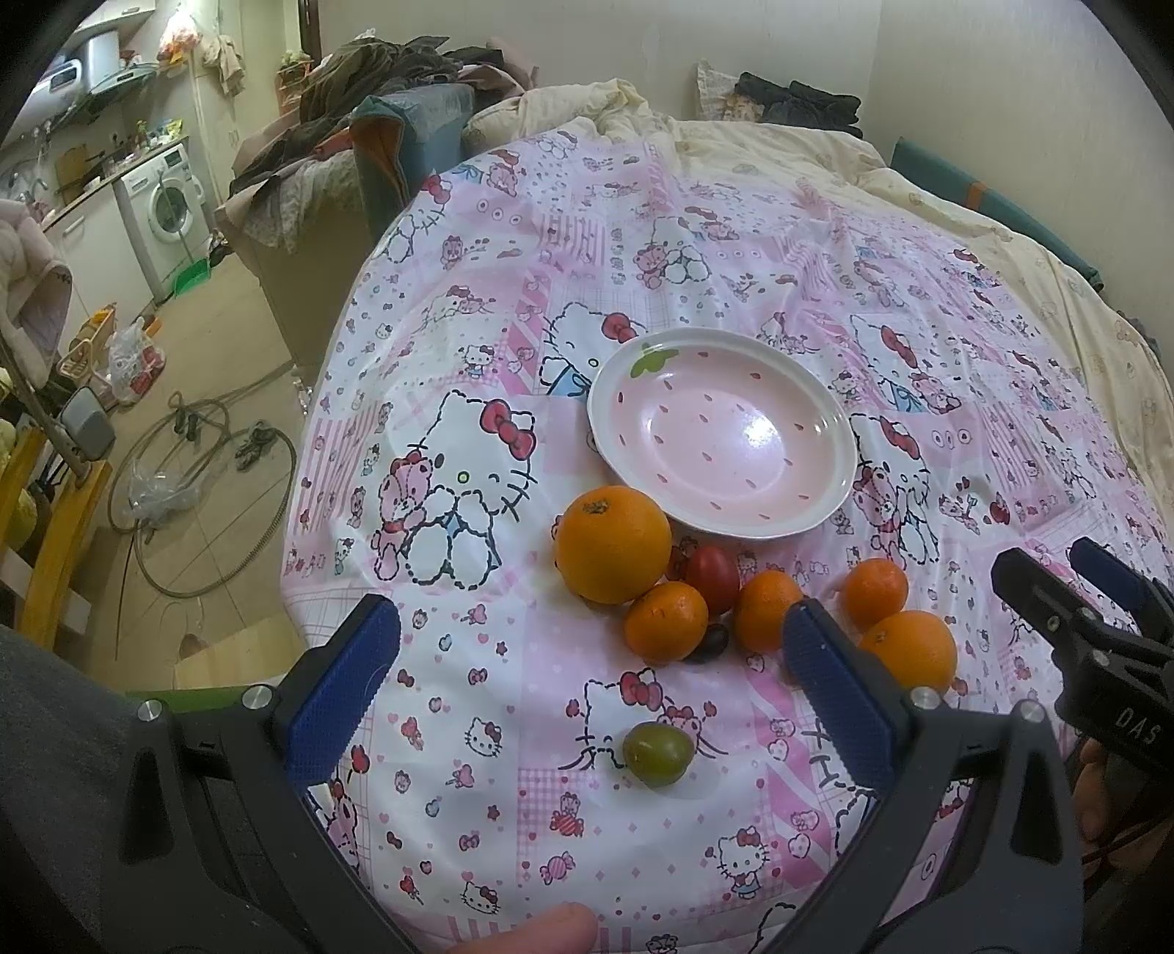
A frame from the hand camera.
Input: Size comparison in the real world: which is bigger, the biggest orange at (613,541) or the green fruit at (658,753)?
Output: biggest orange
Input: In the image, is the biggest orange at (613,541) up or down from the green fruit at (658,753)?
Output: up
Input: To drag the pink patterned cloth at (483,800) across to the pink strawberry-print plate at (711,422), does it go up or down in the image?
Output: up
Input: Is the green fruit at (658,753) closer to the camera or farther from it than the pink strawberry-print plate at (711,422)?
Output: closer
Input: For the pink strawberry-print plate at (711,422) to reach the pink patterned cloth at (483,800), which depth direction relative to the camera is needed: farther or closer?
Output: closer
